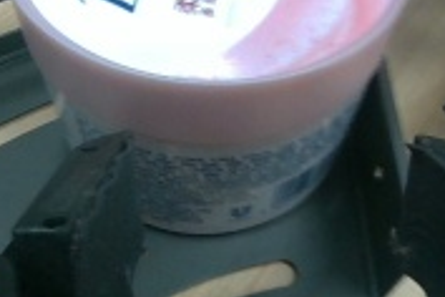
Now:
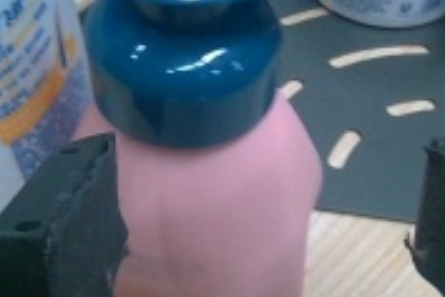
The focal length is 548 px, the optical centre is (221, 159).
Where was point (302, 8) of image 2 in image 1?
hidden
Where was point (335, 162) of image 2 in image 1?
out of view
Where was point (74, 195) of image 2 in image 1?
on the gripper
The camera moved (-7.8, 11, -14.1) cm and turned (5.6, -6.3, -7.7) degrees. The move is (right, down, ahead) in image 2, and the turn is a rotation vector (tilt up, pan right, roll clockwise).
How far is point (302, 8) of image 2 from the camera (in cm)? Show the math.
Same point in image 1: hidden, so can't triangulate
Estimated depth ≈ 30.9 cm
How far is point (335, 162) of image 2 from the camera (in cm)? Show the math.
Same point in image 1: out of view, so can't triangulate
Estimated depth ≈ 24.4 cm
